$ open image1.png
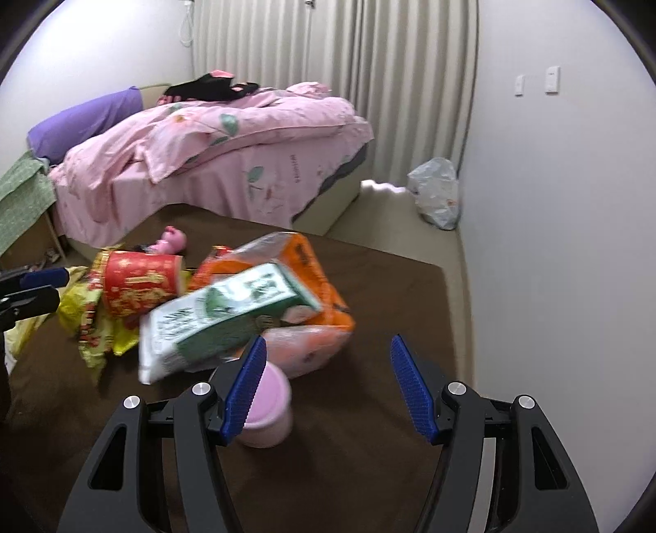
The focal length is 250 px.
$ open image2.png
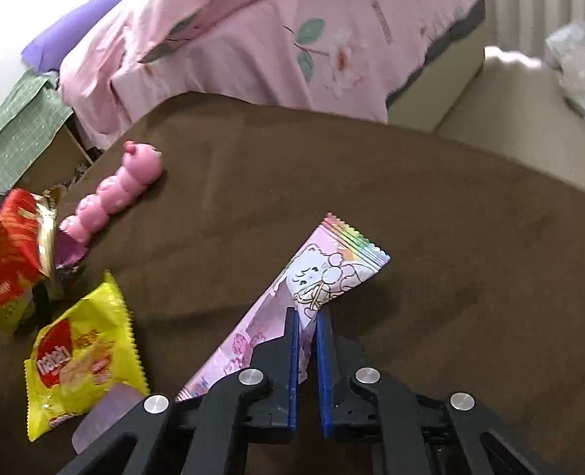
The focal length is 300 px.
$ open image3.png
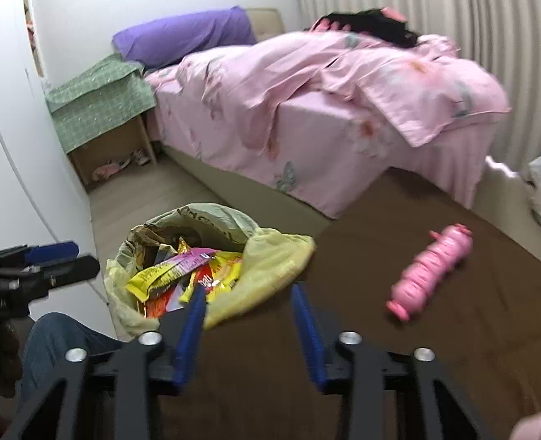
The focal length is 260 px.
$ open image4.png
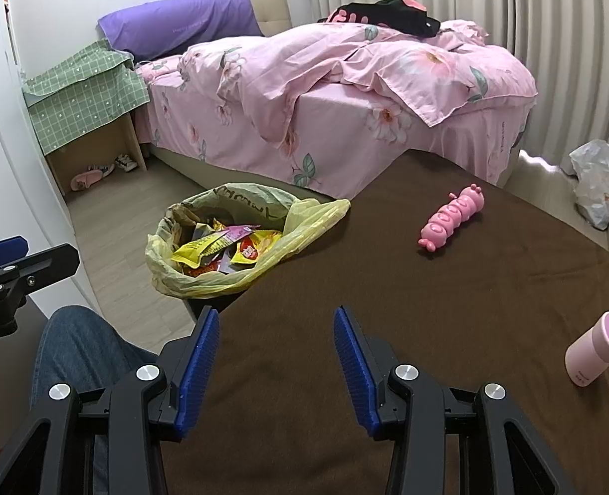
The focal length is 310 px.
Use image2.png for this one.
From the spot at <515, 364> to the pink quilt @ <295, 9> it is 43 cm.
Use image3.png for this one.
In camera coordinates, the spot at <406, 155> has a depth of 38 cm.
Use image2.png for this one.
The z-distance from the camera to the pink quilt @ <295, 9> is 32 cm.
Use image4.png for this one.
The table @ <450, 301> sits 29 cm from the camera.
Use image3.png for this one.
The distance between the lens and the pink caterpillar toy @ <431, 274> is 22 cm.
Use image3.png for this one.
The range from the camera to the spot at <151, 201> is 136 cm.
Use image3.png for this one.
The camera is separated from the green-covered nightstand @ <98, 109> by 126 cm.
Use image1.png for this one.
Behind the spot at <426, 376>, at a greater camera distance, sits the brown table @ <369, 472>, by 7 cm.
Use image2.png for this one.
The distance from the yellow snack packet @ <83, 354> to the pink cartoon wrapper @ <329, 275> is 15 cm.
